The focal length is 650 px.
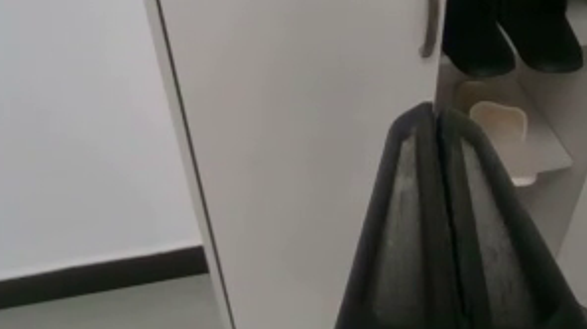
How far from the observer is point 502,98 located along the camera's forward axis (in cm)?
104.8

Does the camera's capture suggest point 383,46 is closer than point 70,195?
Yes

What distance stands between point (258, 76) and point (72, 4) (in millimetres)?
379

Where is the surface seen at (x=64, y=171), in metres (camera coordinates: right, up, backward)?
(-0.350, -0.010, -1.067)

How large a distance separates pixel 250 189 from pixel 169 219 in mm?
498

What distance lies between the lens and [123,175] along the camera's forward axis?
109.4 cm

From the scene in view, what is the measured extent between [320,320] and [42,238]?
0.52 metres

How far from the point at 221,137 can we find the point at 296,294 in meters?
0.31

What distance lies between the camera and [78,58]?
93.2cm

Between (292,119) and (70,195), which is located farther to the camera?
(70,195)

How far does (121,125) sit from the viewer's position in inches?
40.22

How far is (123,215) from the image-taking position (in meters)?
1.16

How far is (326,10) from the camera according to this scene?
1.908ft

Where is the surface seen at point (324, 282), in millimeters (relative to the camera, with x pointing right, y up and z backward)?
(43, -157, -873)

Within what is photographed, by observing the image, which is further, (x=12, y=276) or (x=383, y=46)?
(x=12, y=276)

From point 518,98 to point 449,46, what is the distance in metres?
0.38

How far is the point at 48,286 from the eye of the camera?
123.4cm

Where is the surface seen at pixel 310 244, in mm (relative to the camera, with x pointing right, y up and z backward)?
(23, -99, -811)

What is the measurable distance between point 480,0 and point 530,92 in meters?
0.31

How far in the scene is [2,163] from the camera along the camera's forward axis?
1038 mm

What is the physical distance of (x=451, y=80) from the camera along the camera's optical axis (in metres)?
1.01
